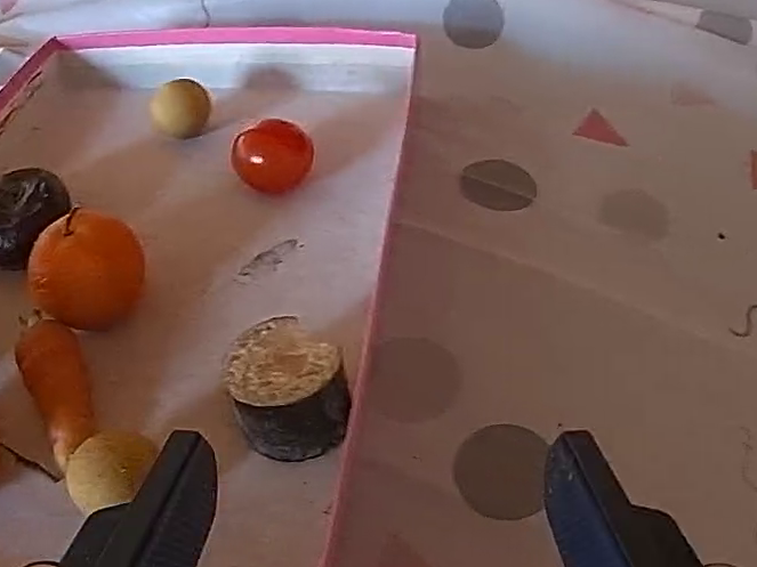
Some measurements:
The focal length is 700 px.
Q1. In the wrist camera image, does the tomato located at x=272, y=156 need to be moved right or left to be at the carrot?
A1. left

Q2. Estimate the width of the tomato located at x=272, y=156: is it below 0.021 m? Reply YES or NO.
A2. NO.

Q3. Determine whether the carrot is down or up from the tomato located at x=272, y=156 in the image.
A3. down

